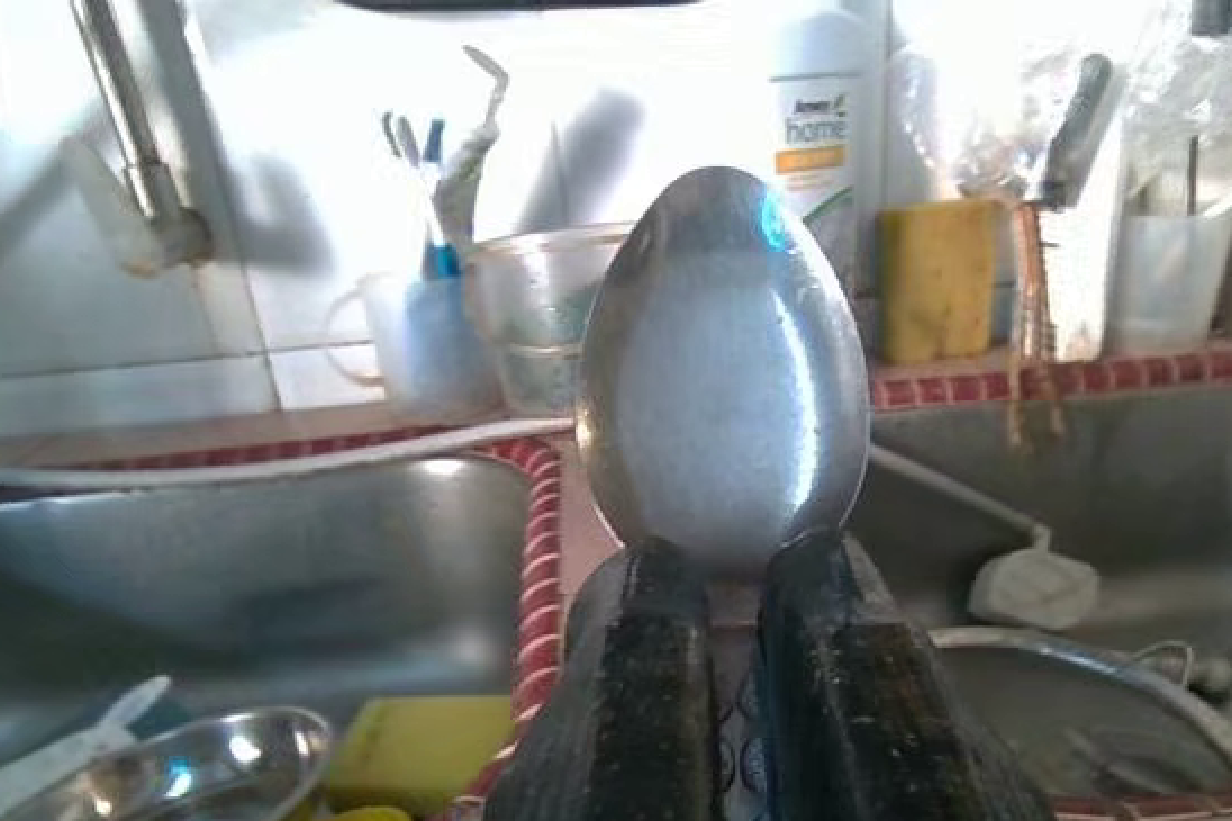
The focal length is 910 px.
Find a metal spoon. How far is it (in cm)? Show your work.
Pixel: (725, 372)
Endpoints: (720, 567), (734, 169)
Size in the image = sqrt((734 - 720)**2 + (567 - 169)**2) = 398 px
True size ~ 5.2 cm
Distance from the camera = focal length * true size / size in the image = 910 * 5.2 / 398 = 11.9 cm
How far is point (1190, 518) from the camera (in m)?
0.54
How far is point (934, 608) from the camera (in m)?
0.54
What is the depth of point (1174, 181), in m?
0.47
